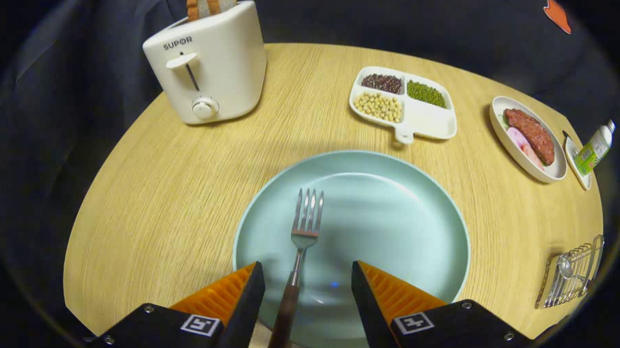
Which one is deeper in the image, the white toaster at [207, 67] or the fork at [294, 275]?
white toaster
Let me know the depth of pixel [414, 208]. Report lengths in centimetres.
21.1
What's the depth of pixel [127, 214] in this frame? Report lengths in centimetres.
22.2
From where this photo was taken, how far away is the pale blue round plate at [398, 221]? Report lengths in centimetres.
20.7
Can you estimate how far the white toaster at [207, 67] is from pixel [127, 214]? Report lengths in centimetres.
23.9
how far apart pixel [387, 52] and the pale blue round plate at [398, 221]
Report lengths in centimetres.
49.0
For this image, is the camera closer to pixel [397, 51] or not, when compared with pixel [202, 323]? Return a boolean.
False
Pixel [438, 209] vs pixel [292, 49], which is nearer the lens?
pixel [438, 209]
